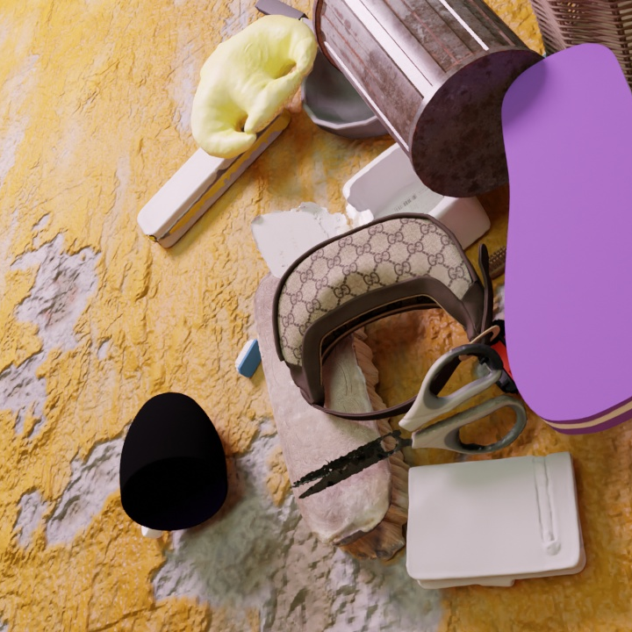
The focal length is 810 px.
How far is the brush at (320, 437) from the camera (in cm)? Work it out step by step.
Edge pixels: (274, 277), (364, 559)
Actual size parallel to the image plane: about 23.4 cm
Size in the image = sqrt((364 - 274)^2 + (559 - 277)^2) = 296 px
Depth = focal length * actual size / size in the image = 810 * 23.4 / 296 = 64.0 cm
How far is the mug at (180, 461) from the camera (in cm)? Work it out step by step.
Edge pixels: (170, 392), (170, 531)
Actual size parallel to the image plane: about 11.9 cm
Size in the image = 531 - 392 = 139 px
Depth = focal length * actual size / size in the image = 810 * 11.9 / 139 = 69.3 cm
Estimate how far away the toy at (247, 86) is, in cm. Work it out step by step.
Edge pixels: (299, 20), (198, 146)
Actual size parallel to the image plane: about 16.7 cm
Size in the image = sqrt((299 - 198)^2 + (146 - 20)^2) = 161 px
Depth = focal length * actual size / size in the image = 810 * 16.7 / 161 = 84.0 cm
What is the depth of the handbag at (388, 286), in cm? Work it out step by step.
Edge pixels: (272, 316), (493, 316)
Actual size parallel to the image plane: about 15.9 cm
Size in the image = 493 - 272 = 221 px
Depth = focal length * actual size / size in the image = 810 * 15.9 / 221 = 58.3 cm
